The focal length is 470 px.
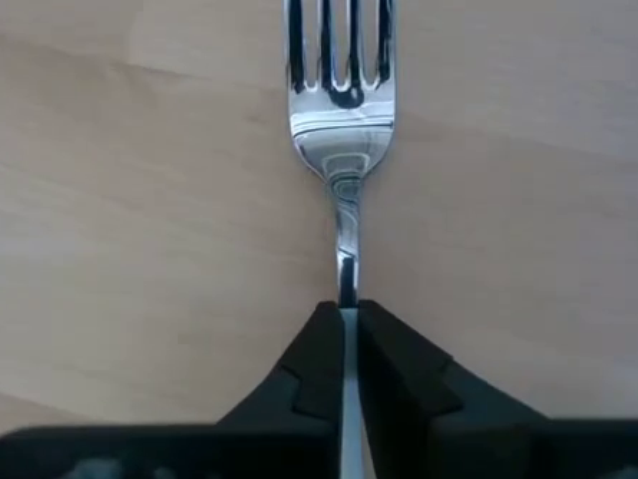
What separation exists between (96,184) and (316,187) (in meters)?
0.061

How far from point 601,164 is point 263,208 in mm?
88

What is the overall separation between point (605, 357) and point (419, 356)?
6.7 cm

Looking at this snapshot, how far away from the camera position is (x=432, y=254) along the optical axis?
0.395ft

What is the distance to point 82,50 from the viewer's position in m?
0.130

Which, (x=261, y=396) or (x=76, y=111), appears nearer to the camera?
(x=261, y=396)

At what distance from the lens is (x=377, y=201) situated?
0.402 ft

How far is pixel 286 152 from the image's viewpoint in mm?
125

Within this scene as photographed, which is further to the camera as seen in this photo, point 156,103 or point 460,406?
point 156,103

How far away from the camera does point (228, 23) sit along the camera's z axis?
0.130 metres

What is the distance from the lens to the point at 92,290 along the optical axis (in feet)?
0.401

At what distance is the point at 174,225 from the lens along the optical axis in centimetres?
12.4

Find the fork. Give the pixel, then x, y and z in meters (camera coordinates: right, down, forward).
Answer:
[343,125], at (0.006, -0.028, 0.117)

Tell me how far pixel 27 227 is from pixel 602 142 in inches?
6.13

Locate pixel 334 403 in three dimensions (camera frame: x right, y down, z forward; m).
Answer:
(0.002, 0.022, 0.063)

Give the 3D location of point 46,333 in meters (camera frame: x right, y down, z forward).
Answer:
(-0.073, 0.025, 0.121)

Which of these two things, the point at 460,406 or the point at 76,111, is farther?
the point at 76,111

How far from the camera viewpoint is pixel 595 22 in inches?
4.96
